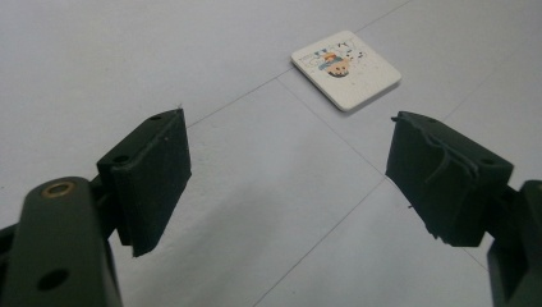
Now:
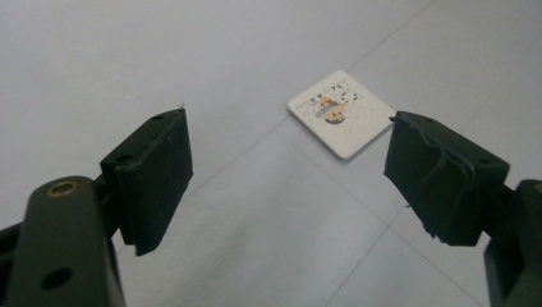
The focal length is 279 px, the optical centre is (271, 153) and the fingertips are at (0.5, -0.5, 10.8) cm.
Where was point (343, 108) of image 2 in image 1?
[347, 63]
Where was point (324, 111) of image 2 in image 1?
[327, 65]
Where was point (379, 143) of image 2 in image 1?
[381, 101]
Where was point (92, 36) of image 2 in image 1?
out of view
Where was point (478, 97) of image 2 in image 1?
[484, 70]
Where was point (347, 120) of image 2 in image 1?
[350, 75]
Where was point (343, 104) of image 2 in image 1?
[347, 60]
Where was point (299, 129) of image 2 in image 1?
[301, 80]
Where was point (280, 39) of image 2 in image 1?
out of view
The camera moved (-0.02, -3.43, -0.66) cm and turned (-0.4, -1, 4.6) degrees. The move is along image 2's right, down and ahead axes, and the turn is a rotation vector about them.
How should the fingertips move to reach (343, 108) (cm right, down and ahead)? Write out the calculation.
In image 1: (347, 63)
Lens distortion: small
Without the rotation = (347, 63) rotated by (0.4, 1, -4.6) degrees = (345, 54)
Disparity in y = 54 - 108 = -54 px
Pixels from centre = 54 - 153 = -99 px
Depth = (focal length × move down - pixels from centre × move ahead) / disparity = (279 × (-3.43) - (-99) × (-0.66)) / (-54) = (-956.97 - 65.34) / (-54) = -1022.31 / (-54) = 18.9 cm
Right of the camera = (x - centre x) × depth / focal length = (343 - 271) × 18.9 / 279 = 4.9 cm
Down from the camera = (y - centre y) × depth / focal length = (108 - 153) × 18.9 / 279 = -3.0 cm
From the fingertips = (right, down, depth) - fingertips = (4.9, -3.0, 18.9) - (0.5, -0.5, 10.8) = (4.4, -2.5, 8.1) cm
Between the fingers? no
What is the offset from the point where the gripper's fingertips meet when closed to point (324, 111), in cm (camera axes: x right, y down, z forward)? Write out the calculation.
In image 1: (327, 65)
Lens distortion: small
Without the rotation = (327, 65) rotated by (0.4, 1, -4.6) degrees = (325, 58)
Disparity in y = 58 - 111 = -53 px
Pixels from centre = 58 - 153 = -95 px
Depth = (focal length × move down - pixels from centre × move ahead) / disparity = (279 × (-3.43) - (-95) × (-0.66)) / (-53) = (-956.97 - 62.7) / (-53) = -1019.67 / (-53) = 19.2 cm
Right of the camera = (x - centre x) × depth / focal length = (324 - 271) × 19.2 / 279 = 3.6 cm
Down from the camera = (y - centre y) × depth / focal length = (111 - 153) × 19.2 / 279 = -2.9 cm
From the fingertips = (right, down, depth) - fingertips = (3.6, -2.9, 19.2) - (0.5, -0.5, 10.8) = (3.1, -2.4, 8.4) cm
Between the fingers? no
